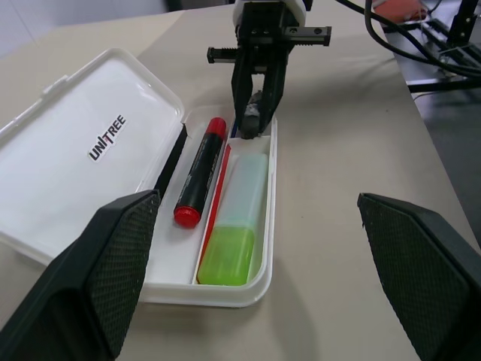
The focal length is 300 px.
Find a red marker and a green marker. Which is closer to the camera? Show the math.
Red marker: at (201, 173), depth ≈ 20.6 cm
Green marker: at (234, 234), depth ≈ 16.9 cm
Depths: 16.9 < 20.6
Closer to the camera: green marker
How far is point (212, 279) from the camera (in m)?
0.150
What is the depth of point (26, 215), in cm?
13.8
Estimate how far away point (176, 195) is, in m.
0.220
